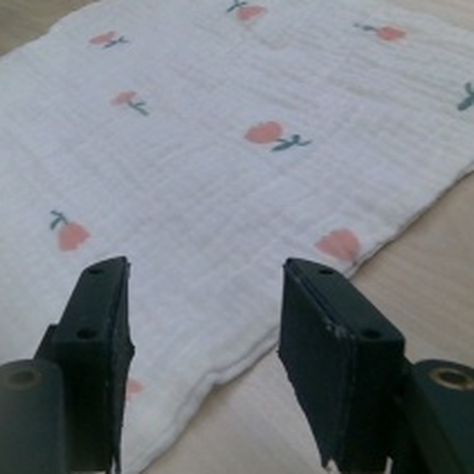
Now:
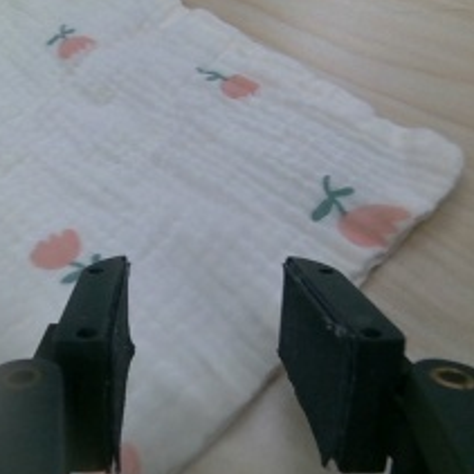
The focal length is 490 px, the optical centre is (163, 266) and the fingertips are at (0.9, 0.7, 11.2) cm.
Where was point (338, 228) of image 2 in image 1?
out of view
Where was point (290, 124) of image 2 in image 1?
[435, 54]
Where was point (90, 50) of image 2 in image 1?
[264, 14]
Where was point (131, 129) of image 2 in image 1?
[307, 62]
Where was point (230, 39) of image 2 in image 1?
[377, 5]
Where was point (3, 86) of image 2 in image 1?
[194, 40]
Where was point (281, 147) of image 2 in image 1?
[430, 67]
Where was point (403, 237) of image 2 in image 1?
out of view
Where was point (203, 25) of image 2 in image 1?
out of view
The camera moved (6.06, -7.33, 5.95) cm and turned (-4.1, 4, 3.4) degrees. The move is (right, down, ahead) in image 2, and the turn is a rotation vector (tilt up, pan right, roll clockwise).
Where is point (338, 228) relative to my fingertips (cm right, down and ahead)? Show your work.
In image 1: out of view, so can't triangulate
Depth ≈ 14.2 cm
Right of the camera = (x − centre x) × depth / focal length = (338 − 163) × 14.2 / 490 = 5.1 cm
Down from the camera = (y − centre y) × depth / focal length = (228 − 266) × 14.2 / 490 = -1.1 cm
From the fingertips = (right, down, depth) − fingertips = (5.1, -1.1, 14.2) − (0.9, 0.7, 11.2) = (4.2, -1.8, 3.0) cm
Between the fingers? no
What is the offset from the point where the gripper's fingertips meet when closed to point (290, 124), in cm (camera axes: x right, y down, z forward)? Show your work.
In image 1: (435, 54)
Lens distortion: small
Without the rotation = (435, 54) rotated by (4.1, -4, -3.4) degrees = (387, 4)
Shift in y = 4 − 124 = -120 px
Pixels from centre = 4 − 266 = -262 px
Depth = (focal length × move down − pixels from centre × move ahead) / shift = (490 × (-7.33) − (-262) × 5.95) / (-120) = (-3591.7 − (-1558.9)) / (-120) = -2032.8 / (-120) = 16.9 cm
Right of the camera = (x − centre x) × depth / focal length = (290 − 163) × 16.9 / 490 = 4.4 cm
Down from the camera = (y − centre y) × depth / focal length = (124 − 266) × 16.9 / 490 = -4.9 cm
From the fingertips = (right, down, depth) − fingertips = (4.4, -4.9, 16.9) − (0.9, 0.7, 11.2) = (3.5, -5.6, 5.7) cm
Between the fingers? no
